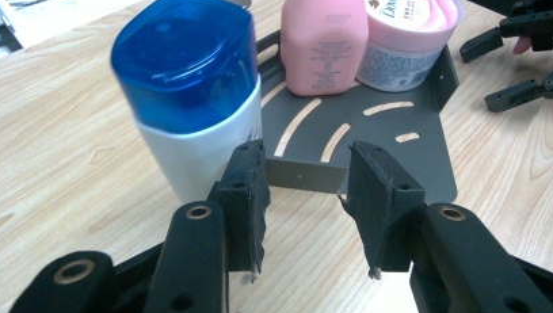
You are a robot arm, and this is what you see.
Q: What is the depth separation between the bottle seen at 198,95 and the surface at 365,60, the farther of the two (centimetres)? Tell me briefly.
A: Depth difference is 20.6 centimeters.
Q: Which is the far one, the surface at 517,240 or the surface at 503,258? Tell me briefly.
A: The surface at 517,240 is farther.
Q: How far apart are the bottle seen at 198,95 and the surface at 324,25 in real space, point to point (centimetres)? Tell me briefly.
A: The distance is about 18.0 centimeters.
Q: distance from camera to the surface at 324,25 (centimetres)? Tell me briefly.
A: Close to 22.7 centimeters.
